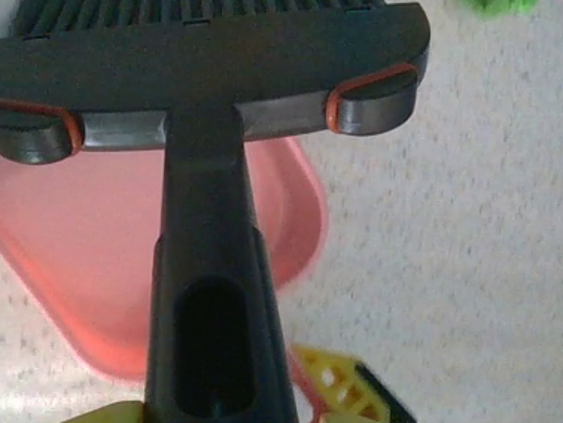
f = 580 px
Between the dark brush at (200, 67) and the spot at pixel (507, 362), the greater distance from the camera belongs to the spot at pixel (507, 362).
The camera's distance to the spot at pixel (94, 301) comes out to 27.5 cm.
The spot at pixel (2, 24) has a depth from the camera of 22.3 cm.
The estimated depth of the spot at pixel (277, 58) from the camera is 15.4 cm.
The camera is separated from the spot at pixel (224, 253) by 10.5 cm.
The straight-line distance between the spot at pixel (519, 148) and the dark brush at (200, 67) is 35.2 cm.
